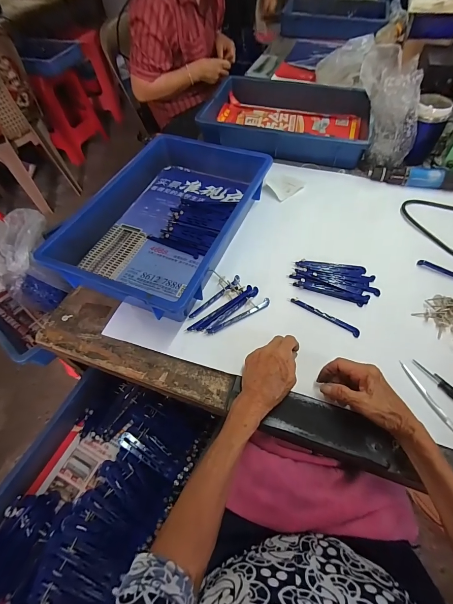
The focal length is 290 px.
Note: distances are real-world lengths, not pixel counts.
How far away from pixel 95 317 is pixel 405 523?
1.892 ft

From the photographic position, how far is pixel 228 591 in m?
0.276

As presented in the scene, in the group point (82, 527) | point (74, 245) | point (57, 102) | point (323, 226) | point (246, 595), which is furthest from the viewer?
point (57, 102)

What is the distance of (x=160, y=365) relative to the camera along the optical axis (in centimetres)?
45.7

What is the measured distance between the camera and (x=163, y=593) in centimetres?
25.9

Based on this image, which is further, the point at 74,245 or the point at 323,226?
the point at 323,226

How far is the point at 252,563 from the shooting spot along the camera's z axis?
31.0 centimetres

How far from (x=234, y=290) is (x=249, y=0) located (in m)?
1.775

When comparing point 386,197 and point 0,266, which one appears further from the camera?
point 386,197

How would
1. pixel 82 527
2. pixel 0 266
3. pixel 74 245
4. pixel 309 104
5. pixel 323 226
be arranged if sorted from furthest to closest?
pixel 309 104 > pixel 323 226 > pixel 74 245 > pixel 0 266 > pixel 82 527

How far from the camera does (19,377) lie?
111.1 centimetres

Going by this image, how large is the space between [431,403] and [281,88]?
3.321ft

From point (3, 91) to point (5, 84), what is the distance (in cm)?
2.9

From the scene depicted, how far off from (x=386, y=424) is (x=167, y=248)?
1.533 ft

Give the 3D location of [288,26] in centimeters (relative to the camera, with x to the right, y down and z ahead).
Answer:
(29.7, -132.6, 140.1)

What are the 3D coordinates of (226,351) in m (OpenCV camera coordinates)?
(0.000, 0.079, 0.460)

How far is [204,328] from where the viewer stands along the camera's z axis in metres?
0.486

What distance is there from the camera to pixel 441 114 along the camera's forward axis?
663mm

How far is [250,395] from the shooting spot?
378 millimetres

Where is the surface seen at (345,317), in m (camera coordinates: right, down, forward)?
(0.200, 0.027, 0.491)

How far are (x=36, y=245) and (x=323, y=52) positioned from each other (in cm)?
143.2

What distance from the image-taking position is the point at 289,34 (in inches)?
55.76

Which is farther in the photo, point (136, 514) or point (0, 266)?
point (0, 266)
